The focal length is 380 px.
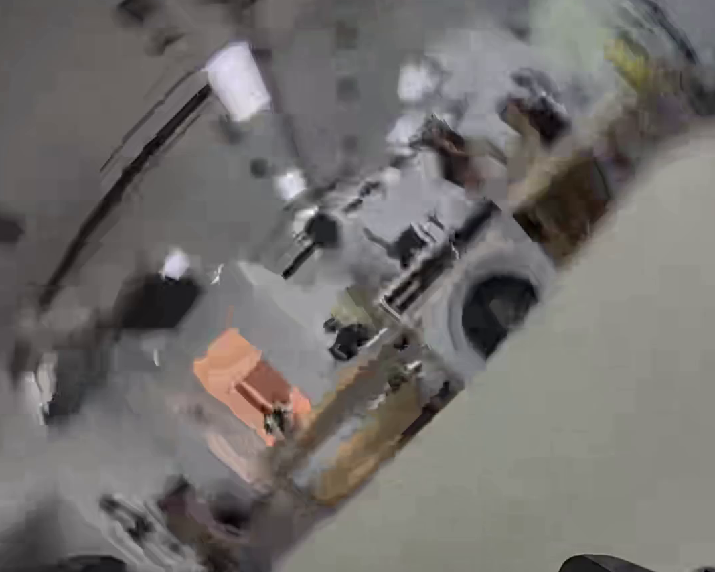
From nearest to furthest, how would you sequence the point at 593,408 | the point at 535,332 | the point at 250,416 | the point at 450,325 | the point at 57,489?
1. the point at 593,408
2. the point at 535,332
3. the point at 450,325
4. the point at 57,489
5. the point at 250,416

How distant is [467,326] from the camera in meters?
1.378

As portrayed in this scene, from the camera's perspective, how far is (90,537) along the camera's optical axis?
10.561 ft

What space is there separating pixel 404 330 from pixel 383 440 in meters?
0.521

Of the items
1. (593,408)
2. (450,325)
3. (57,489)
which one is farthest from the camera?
(57,489)

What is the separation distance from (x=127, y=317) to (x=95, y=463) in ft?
7.202

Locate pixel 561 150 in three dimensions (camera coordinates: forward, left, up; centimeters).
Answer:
(155.9, -92.0, 66.1)

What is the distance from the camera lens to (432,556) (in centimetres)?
41.8

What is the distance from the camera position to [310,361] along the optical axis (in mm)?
6239

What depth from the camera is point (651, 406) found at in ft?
1.048

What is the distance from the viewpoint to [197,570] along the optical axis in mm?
2615

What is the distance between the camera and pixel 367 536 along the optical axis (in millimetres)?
617

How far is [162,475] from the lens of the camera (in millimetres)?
4921

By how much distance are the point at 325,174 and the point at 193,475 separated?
6718 millimetres

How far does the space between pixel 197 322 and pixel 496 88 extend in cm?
659.5

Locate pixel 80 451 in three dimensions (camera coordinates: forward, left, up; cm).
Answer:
(414.6, 400.9, -216.7)

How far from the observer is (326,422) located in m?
1.394

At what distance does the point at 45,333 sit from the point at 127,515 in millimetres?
2263

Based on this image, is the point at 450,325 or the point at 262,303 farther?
the point at 262,303

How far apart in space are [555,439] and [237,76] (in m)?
4.197

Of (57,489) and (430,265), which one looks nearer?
(430,265)

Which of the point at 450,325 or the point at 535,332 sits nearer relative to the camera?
the point at 535,332

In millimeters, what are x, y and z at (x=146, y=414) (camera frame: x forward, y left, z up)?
(5366, 3486, -1972)
